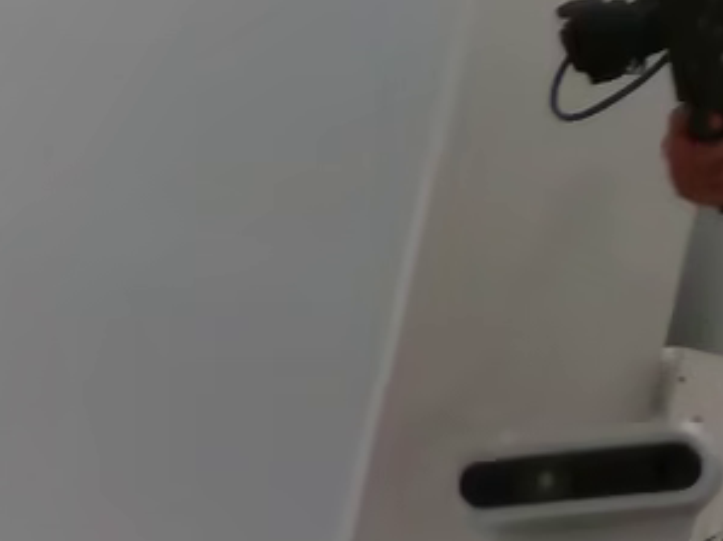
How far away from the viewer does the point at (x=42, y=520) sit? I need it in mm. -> 809 millimeters, roughly.
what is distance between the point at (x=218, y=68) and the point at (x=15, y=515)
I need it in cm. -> It's about 27.2 centimeters.
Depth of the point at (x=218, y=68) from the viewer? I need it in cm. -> About 81.3 centimeters.
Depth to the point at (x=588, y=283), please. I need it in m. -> About 1.893 meters.
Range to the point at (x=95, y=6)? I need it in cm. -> Looks like 80.8 centimeters.
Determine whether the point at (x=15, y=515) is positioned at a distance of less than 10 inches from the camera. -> Nope.
